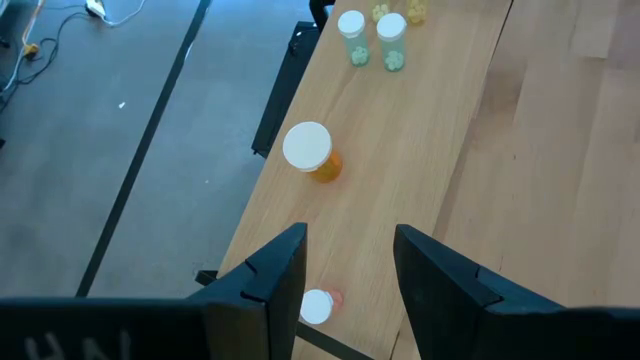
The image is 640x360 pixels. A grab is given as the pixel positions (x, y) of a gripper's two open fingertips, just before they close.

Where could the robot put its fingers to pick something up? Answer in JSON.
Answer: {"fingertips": [[288, 177], [343, 137]]}

